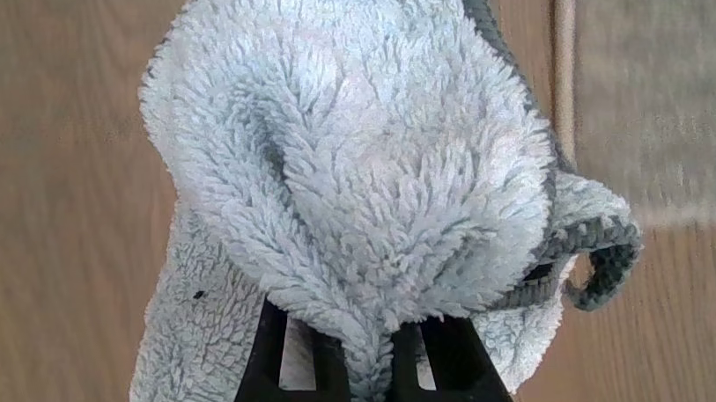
The spot at pixel <87, 129> has a depth from the camera of 0.291 m.
Measured point to point, the spot at pixel <23, 335> and the spot at pixel <684, 324> are 0.386 m apart.
From the lens, the spot at pixel <684, 324> is about 0.350 m away.
The distance between the lens and the spot at pixel <23, 335> is 0.310 m.
The distance from the camera to the spot at pixel <573, 18> is 0.300 m.
Relative to the camera, the spot at pixel <623, 106> sits at a depth of 0.310 m.
The z-distance from the camera to the spot at pixel <25, 215> is 0.296 m.
In this image, the depth of the spot at pixel <130, 304> is roughly 0.314 m.
